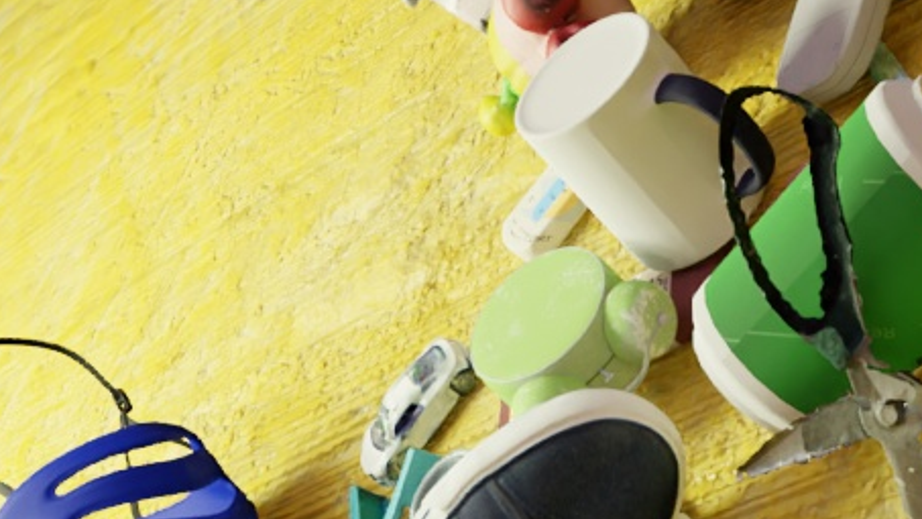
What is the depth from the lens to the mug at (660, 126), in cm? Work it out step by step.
Edge pixels: (549, 54), (729, 242)
Actual size parallel to the image plane ≈ 12.1 cm
Size in the image = √((729 − 549)² + (242 − 54)²) = 260 px
Focal length ≈ 1870 px
Distance from the camera = focal length × actual size / size in the image = 1870 × 12.1 / 260 = 87.0 cm
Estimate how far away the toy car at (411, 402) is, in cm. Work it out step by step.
Edge pixels: (463, 345), (363, 471)
Actual size parallel to the image plane ≈ 8.7 cm
Size in the image = √((463 − 363)² + (471 − 345)²) = 161 px
Distance from the camera = focal length × actual size / size in the image = 1870 × 8.7 / 161 = 101.0 cm
